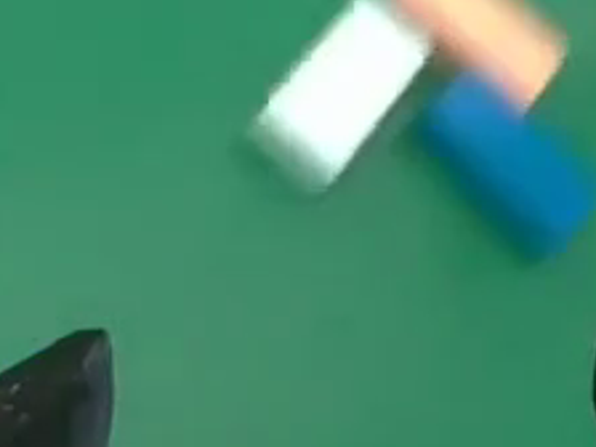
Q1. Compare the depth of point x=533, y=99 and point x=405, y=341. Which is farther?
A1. Point x=533, y=99.

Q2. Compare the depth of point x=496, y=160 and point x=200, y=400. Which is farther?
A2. Point x=496, y=160.

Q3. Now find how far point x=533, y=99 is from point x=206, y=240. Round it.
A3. Roughly 13 cm.

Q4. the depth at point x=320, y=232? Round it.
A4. Roughly 26 cm.

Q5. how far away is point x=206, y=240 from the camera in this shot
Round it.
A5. Roughly 24 cm.

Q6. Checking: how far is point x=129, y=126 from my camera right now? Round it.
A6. Roughly 25 cm.

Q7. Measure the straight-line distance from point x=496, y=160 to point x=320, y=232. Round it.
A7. Roughly 6 cm.

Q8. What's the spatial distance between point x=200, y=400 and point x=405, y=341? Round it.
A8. Roughly 6 cm.

